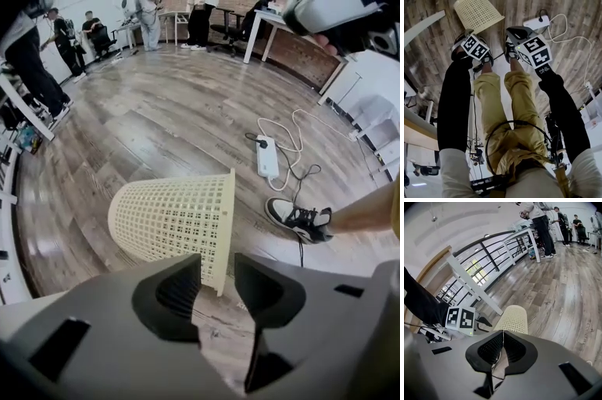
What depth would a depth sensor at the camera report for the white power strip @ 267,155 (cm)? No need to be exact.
45 centimeters.
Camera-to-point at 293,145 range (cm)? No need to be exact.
51 centimeters.
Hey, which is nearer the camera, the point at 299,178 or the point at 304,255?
The point at 304,255.
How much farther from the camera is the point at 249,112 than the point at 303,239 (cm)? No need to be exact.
23 centimeters.
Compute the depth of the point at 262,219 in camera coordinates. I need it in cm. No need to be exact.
40 centimeters.
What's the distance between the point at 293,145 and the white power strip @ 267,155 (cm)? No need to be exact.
26 centimeters.
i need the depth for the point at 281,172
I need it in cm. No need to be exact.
46 centimeters.
